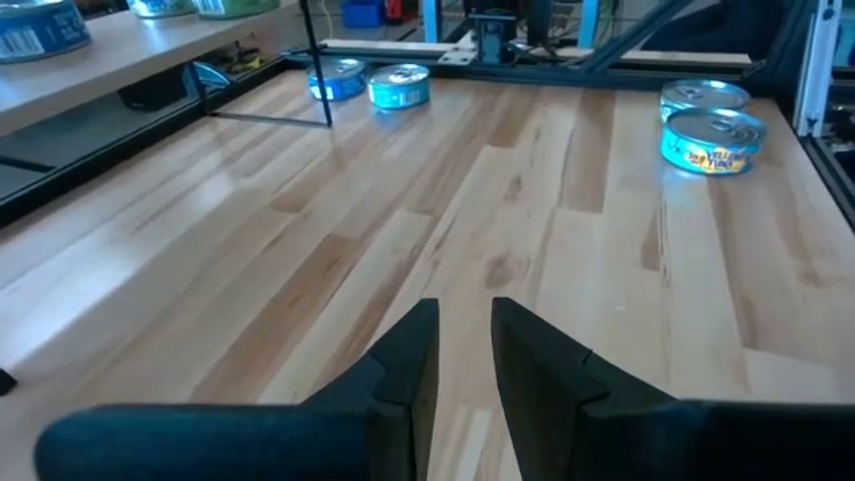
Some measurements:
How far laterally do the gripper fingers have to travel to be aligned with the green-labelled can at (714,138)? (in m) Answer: Right: 0.252 m.
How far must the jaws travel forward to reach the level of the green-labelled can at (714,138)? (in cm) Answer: ~31.1 cm.
